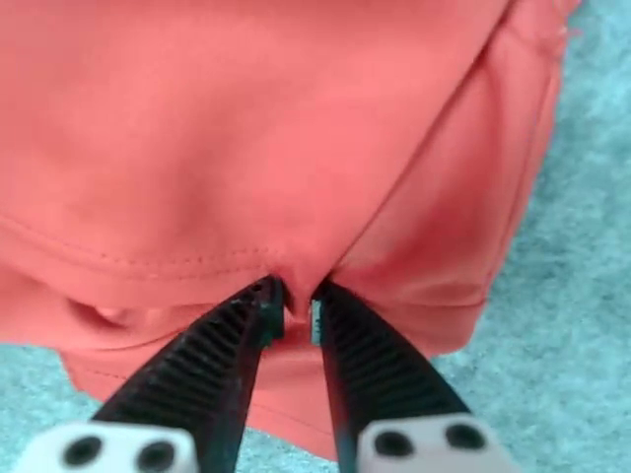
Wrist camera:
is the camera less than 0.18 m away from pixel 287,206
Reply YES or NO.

YES

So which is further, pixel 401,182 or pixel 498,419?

Between pixel 401,182 and pixel 498,419, the greater distance from the camera belongs to pixel 498,419.

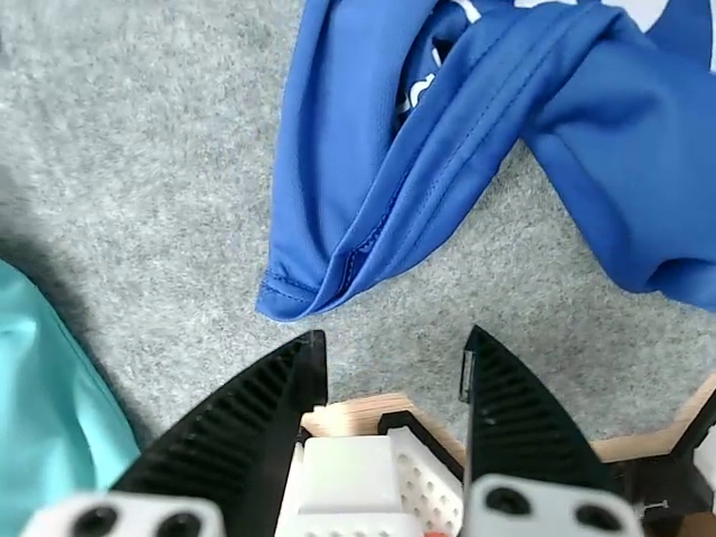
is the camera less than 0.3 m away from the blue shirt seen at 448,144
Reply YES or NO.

YES

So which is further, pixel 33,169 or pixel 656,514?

Between pixel 33,169 and pixel 656,514, the greater distance from the camera belongs to pixel 656,514.

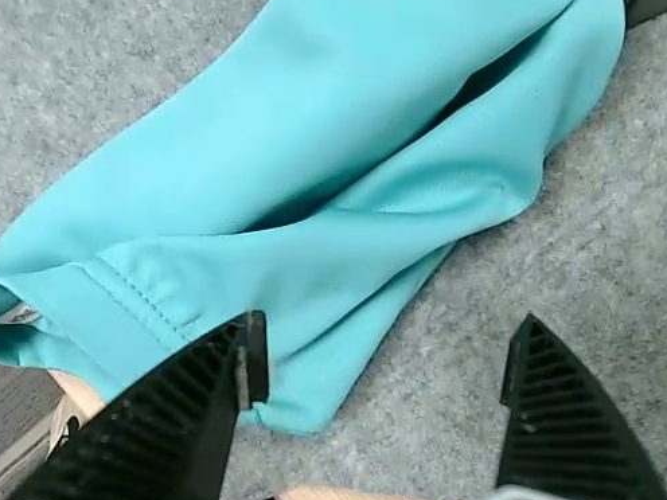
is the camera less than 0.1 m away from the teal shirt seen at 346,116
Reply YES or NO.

NO

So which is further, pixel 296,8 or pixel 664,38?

Between pixel 296,8 and pixel 664,38, the greater distance from the camera belongs to pixel 664,38.

